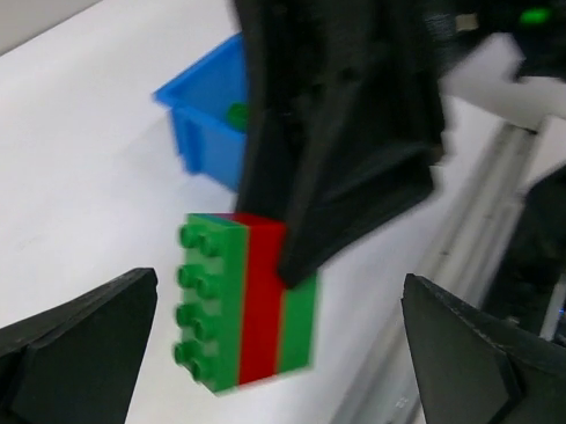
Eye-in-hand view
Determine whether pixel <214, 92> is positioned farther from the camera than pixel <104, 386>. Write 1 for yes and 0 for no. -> 1
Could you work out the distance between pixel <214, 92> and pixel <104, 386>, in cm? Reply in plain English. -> Straight line: 51.9 cm.
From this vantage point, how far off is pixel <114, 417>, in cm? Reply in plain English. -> Close to 11.7 cm.
